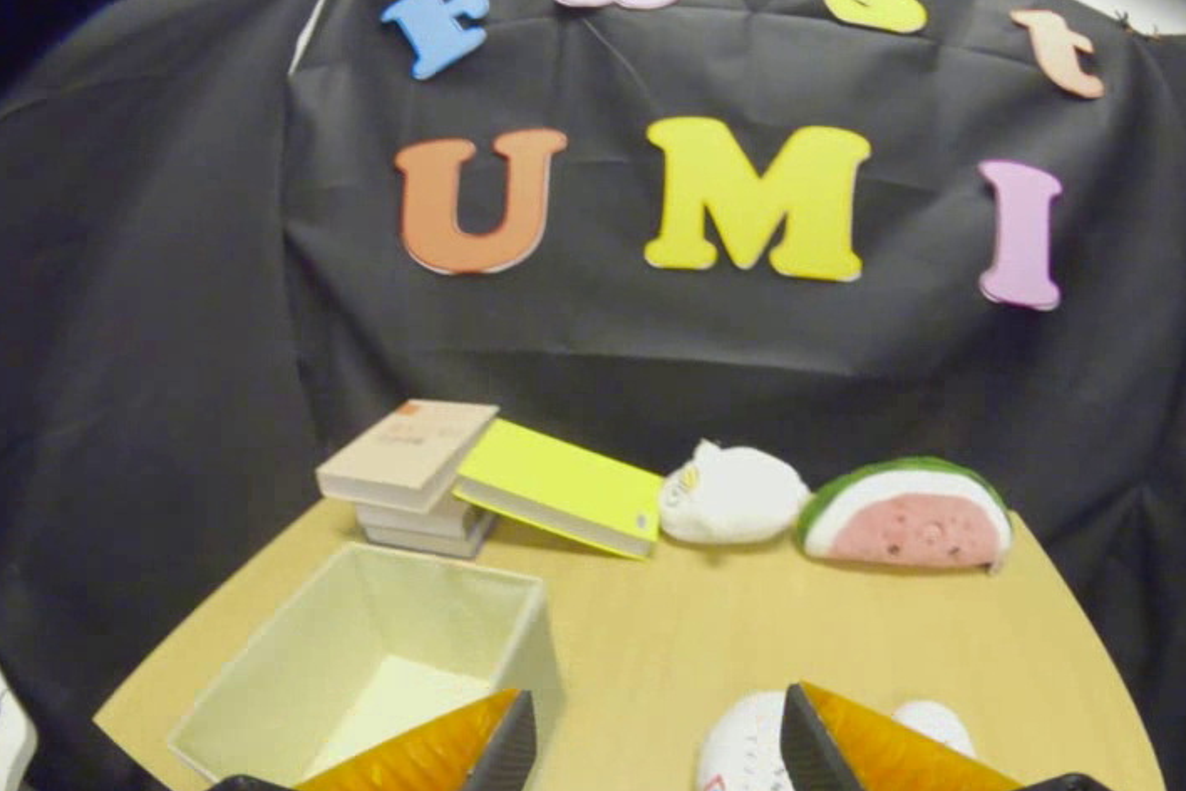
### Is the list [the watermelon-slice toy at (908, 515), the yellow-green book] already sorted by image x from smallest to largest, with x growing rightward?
no

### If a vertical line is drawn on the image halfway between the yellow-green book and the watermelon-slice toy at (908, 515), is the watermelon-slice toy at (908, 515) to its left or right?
right

